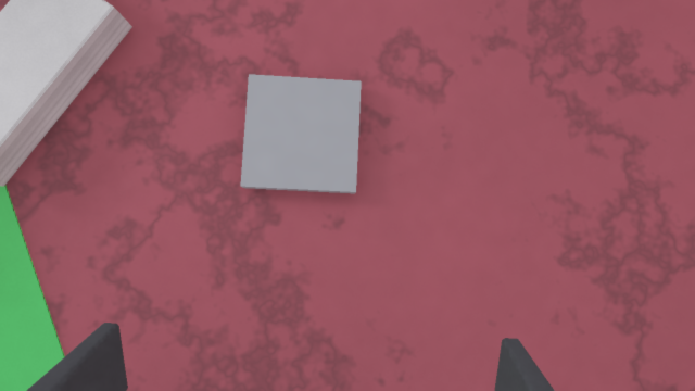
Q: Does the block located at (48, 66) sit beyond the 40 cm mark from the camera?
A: No
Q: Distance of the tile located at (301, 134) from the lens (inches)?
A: 7.8
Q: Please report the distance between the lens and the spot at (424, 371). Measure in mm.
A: 197
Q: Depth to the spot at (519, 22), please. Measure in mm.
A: 215
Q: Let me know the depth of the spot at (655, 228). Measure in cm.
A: 20.8
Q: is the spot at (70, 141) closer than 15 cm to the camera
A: No
